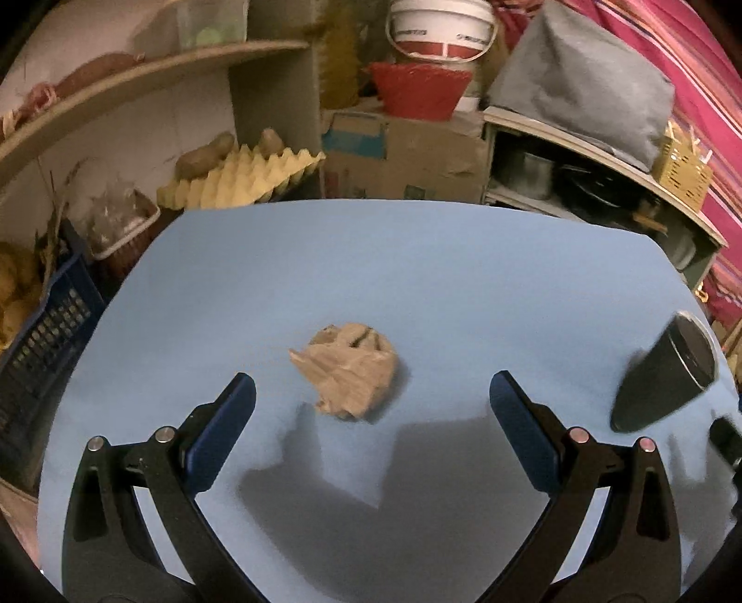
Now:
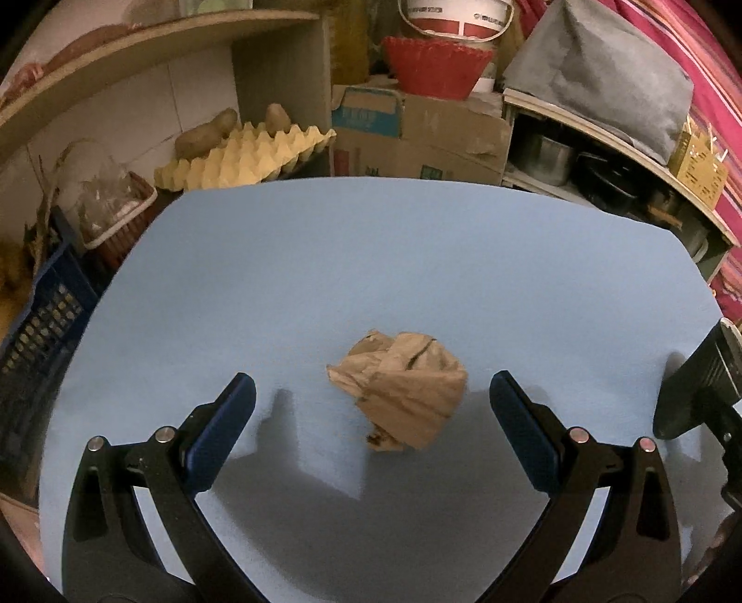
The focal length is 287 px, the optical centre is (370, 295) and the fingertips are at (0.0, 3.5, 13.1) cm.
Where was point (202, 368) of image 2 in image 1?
[202, 370]
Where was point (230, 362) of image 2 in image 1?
[228, 364]
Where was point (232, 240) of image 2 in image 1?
[226, 255]
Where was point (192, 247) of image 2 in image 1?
[191, 262]
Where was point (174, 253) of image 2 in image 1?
[176, 266]
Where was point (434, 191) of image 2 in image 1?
[416, 208]
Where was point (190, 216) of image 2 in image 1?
[190, 235]
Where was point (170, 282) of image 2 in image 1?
[172, 292]
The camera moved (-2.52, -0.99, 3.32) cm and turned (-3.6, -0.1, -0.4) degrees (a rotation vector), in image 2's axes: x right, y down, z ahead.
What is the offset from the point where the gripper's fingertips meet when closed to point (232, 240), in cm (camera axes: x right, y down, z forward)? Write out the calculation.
Same point in image 1: (226, 255)
Lens distortion: too large to triangulate
Depth by eye ≈ 20.6 cm
Right of the camera ≈ -11.0 cm
Down from the camera ≈ -4.4 cm
From the fingertips = (right, down, depth) - fingertips = (-11.0, -4.4, 20.6) - (0.0, 3.5, 13.1) = (-11.0, -7.9, 7.5) cm
Would closing now pinch that exact spot? no
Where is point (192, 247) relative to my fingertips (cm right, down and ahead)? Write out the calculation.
Same point in image 1: (191, 262)
Lens distortion: too large to triangulate
Depth by eye ≈ 20.2 cm
Right of the camera ≈ -14.8 cm
Down from the camera ≈ -4.0 cm
From the fingertips = (right, down, depth) - fingertips = (-14.8, -4.0, 20.2) - (0.0, 3.5, 13.1) = (-14.8, -7.5, 7.1) cm
Would closing now pinch that exact spot? no
